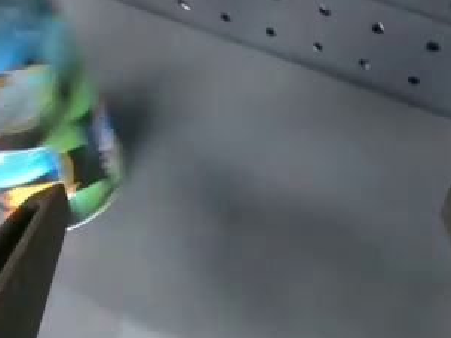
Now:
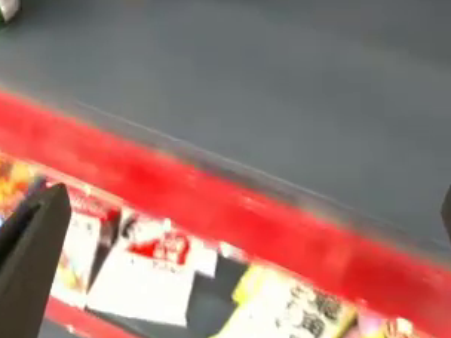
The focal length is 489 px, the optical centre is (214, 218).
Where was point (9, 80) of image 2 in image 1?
out of view
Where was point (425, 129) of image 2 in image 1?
out of view
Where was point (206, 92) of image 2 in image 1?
out of view
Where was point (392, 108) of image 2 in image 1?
out of view
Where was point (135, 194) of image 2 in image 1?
out of view
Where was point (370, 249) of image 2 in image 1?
out of view
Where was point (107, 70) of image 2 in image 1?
out of view
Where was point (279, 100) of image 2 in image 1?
out of view
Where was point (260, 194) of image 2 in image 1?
out of view
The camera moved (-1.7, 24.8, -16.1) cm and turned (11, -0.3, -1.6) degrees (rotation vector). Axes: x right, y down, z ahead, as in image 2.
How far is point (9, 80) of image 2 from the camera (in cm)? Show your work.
Match in image 1: out of view, so can't triangulate
Estimated depth ≈ 29.2 cm
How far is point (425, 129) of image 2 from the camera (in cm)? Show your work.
Match in image 1: out of view, so can't triangulate
Estimated depth ≈ 27.4 cm
